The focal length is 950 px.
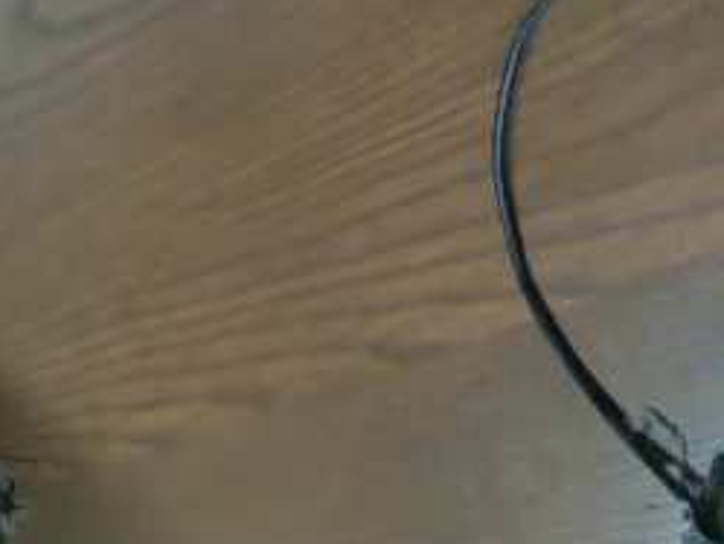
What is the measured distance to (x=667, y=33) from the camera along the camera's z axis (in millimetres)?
319

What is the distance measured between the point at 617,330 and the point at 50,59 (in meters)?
0.339

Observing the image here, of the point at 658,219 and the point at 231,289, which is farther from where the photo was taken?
the point at 231,289

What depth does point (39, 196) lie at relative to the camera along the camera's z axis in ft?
1.746

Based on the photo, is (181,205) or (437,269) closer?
(437,269)

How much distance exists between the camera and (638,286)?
1.115ft

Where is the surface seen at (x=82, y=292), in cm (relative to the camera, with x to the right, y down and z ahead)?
(-15.6, 1.1, 52.2)

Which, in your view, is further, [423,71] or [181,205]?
[181,205]

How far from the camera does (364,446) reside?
1.389ft

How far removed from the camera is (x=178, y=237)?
0.471 meters

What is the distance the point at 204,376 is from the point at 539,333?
0.186 meters

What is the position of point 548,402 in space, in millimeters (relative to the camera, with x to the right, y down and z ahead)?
(70, 49, 367)

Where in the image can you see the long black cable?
(504,138)

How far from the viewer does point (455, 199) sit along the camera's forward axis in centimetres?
37.6

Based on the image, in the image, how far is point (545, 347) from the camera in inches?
14.34

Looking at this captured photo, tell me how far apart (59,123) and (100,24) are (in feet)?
0.212

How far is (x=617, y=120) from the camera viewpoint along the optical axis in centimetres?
33.4

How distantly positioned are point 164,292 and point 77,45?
142 millimetres
